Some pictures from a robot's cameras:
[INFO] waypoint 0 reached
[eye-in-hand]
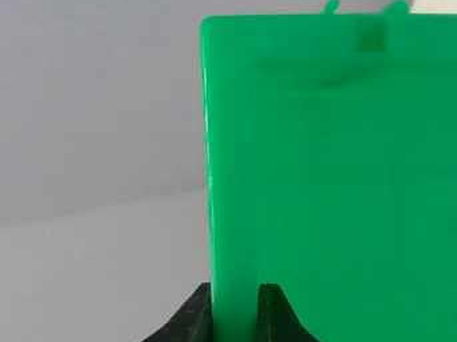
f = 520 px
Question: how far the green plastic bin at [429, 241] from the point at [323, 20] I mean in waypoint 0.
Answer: Around 0.121 m, point to point.

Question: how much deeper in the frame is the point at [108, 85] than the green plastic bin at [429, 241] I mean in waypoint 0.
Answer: Looks like 0.371 m.

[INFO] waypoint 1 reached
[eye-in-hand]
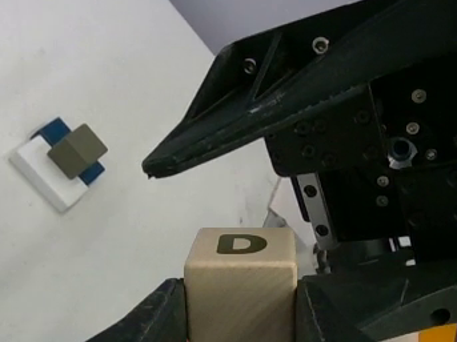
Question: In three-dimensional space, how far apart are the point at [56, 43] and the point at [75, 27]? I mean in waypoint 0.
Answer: That's roughly 0.029 m.

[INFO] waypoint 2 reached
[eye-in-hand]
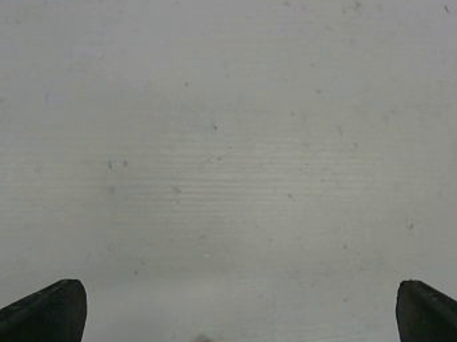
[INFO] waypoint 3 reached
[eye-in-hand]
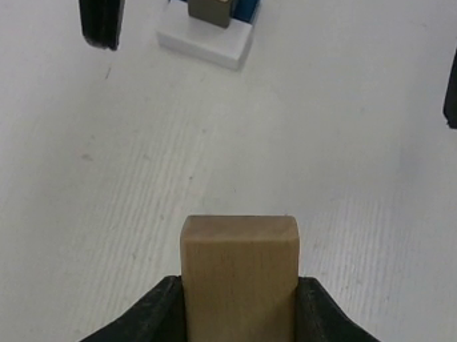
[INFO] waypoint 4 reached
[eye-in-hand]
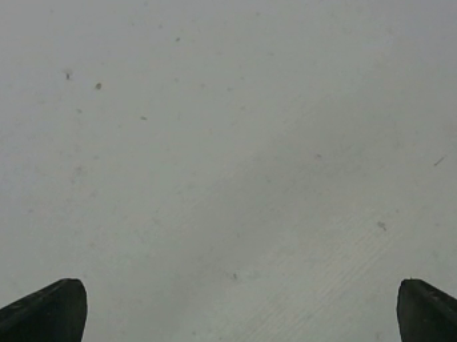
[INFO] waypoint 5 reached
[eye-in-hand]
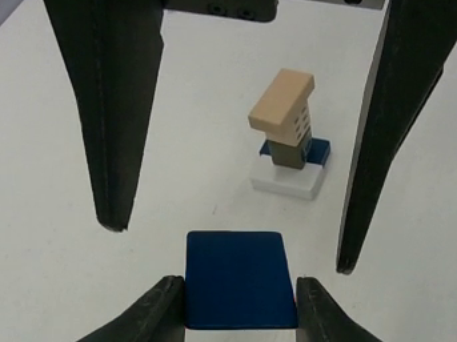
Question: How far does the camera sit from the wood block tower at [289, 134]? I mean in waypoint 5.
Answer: It's roughly 0.431 m from the lens.

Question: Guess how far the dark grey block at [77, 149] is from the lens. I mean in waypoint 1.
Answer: 0.434 m, roughly.

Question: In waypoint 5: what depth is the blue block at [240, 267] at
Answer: It's 0.151 m away.

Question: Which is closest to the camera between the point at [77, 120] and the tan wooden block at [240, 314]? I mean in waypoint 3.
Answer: The tan wooden block at [240, 314] sits closer.

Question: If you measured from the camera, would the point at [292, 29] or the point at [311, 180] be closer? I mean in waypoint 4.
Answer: the point at [311, 180]

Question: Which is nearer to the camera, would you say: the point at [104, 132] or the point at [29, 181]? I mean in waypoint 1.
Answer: Looks like the point at [29, 181].

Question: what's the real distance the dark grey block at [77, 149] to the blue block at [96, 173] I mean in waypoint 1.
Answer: I get 0.048 m.

